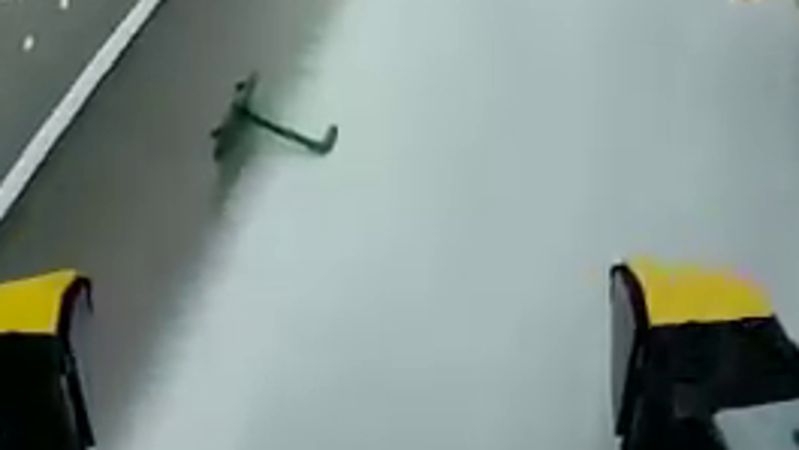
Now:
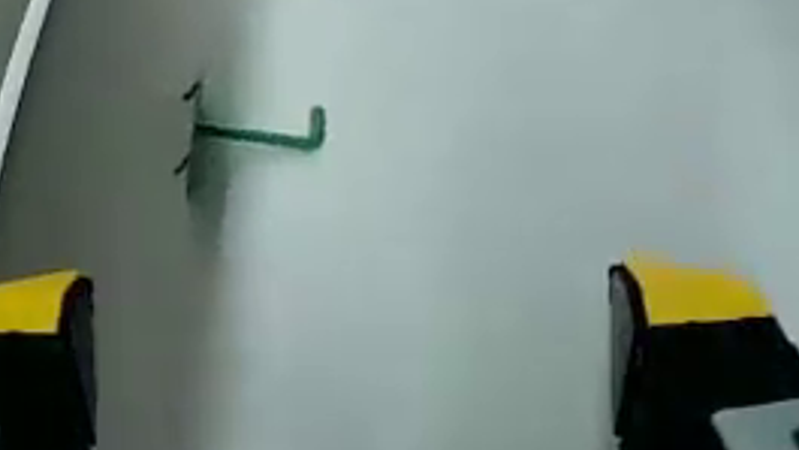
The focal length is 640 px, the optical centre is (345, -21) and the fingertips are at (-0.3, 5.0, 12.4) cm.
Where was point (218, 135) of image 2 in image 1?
[254, 121]
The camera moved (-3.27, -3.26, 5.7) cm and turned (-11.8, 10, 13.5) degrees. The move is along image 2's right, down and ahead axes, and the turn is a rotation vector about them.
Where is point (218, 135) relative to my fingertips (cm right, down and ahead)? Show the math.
In image 1: (254, 121)
Lens distortion: small
Without the rotation = (254, 121) rotated by (11.8, -10, -13.5) degrees = (162, 21)
Parallax in y = 21 − 135 = -114 px
Pixels from centre = 21 − (-21) = 42 px
Depth = (focal length × move down − pixels from centre × move ahead) / parallax = (640 × (-3.26) − 42 × 5.7) / (-114) = (-2086.4 − 239.4) / (-114) = -2325.8 / (-114) = 20.4 cm
Right of the camera ≈ -4.2 cm
Down from the camera ≈ 5.2 cm
Offset = (right, down, depth) − fingertips = (-4.2, 5.2, 20.4) − (-0.3, 5.0, 12.4) = (-3.9, 0.2, 8.0) cm
Between the fingers? no
